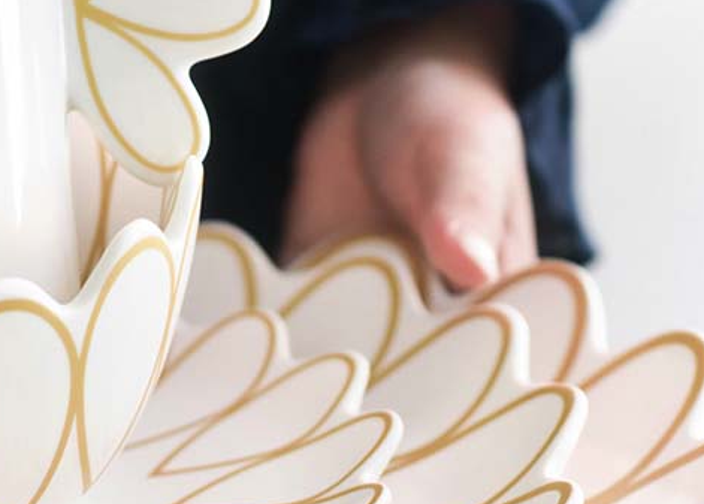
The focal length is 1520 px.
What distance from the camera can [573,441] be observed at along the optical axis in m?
0.34

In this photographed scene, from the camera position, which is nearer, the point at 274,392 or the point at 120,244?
the point at 120,244

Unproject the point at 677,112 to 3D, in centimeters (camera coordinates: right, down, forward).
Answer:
(17, -7, 80)

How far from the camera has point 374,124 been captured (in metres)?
0.53

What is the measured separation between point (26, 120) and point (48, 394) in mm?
61

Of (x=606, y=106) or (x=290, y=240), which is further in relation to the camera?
(x=606, y=106)

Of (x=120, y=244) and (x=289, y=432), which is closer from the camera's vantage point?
(x=120, y=244)

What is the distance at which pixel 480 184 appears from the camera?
48 centimetres

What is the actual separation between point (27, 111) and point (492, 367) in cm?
14

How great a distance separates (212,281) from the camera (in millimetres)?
469

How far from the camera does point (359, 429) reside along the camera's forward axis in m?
0.35

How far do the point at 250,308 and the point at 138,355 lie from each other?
0.41 ft

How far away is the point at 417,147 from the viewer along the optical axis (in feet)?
1.64

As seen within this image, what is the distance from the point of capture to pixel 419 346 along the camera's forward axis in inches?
16.5

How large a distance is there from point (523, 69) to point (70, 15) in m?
0.23

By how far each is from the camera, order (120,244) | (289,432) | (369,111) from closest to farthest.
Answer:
1. (120,244)
2. (289,432)
3. (369,111)

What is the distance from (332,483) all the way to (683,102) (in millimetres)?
519

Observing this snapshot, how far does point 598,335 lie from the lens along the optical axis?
404 millimetres

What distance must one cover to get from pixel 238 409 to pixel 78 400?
9 cm

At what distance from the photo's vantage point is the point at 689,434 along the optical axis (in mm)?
360

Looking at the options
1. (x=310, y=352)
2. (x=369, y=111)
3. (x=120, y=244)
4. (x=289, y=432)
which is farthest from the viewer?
(x=369, y=111)

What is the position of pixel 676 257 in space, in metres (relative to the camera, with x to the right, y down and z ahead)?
(0.17, 0.00, 0.82)

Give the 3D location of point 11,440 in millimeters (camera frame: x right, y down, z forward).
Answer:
(-67, 37, 297)
